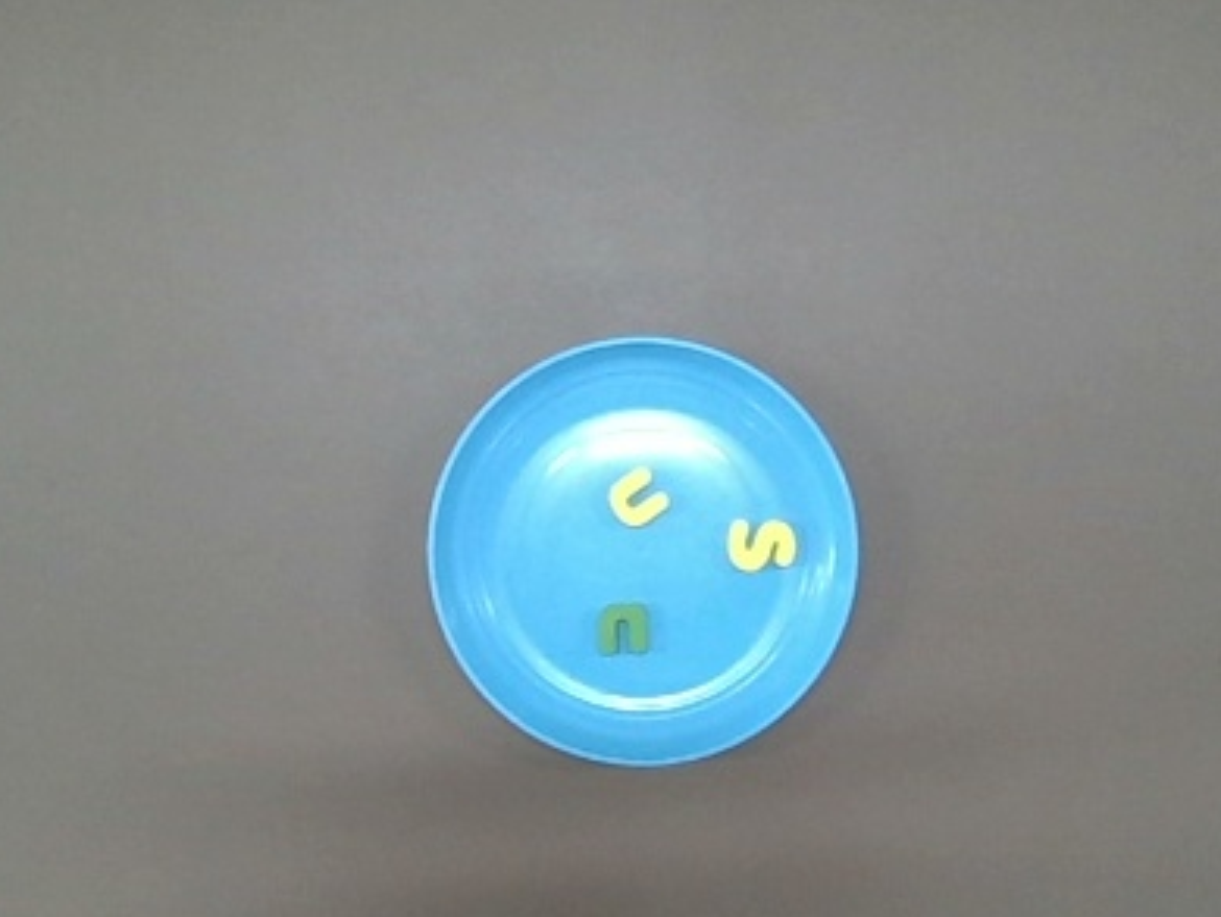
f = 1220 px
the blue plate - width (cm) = 20
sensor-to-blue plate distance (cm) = 57
